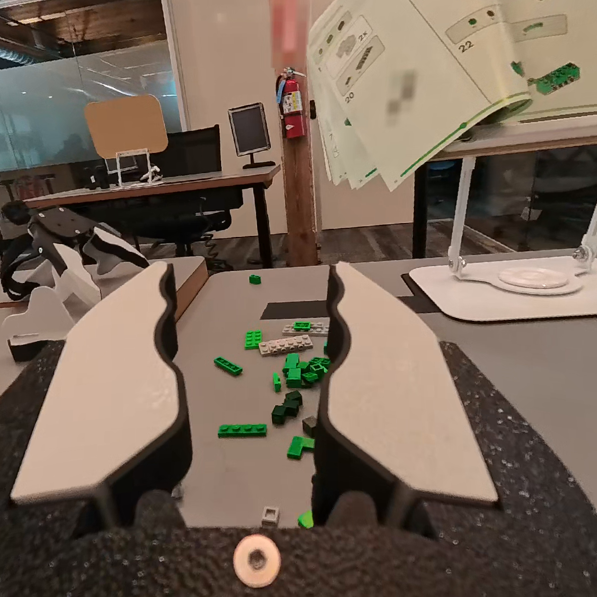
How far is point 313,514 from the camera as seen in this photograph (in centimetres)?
19.7

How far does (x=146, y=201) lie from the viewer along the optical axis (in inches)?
67.14

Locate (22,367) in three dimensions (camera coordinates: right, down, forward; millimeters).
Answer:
(-231, 56, 294)

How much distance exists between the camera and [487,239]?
10.349 ft

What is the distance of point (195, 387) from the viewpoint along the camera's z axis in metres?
0.308

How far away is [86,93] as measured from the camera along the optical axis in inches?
136.55

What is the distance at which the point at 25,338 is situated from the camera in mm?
304

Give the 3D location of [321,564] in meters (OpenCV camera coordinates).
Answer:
(0.002, 0.034, 0.051)

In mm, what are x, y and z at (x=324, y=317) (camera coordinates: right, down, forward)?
(22, 19, 418)

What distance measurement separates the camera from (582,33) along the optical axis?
368mm

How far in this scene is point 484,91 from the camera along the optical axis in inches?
12.52

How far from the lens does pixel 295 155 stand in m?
2.375
